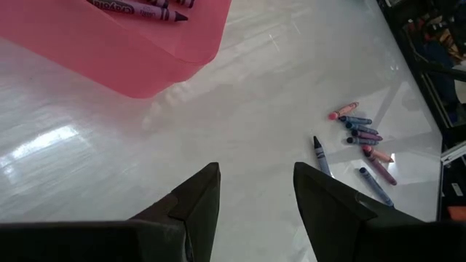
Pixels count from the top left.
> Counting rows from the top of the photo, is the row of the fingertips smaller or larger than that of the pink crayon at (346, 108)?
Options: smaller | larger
larger
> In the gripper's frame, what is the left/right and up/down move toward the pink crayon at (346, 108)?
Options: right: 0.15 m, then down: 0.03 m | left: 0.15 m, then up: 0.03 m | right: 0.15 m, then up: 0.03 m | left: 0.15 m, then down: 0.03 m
right: 0.15 m, then down: 0.03 m
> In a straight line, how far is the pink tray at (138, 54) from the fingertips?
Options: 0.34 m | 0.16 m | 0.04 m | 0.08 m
0.08 m
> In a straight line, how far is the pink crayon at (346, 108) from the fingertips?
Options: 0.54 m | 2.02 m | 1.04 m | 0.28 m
0.28 m
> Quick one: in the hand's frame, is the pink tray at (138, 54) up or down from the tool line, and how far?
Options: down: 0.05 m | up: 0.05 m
up: 0.05 m
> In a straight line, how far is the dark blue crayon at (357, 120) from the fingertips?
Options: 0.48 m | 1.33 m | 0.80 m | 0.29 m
0.29 m
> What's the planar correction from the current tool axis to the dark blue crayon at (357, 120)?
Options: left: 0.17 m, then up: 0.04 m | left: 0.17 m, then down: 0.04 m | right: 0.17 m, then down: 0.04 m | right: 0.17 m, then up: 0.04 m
right: 0.17 m, then down: 0.04 m
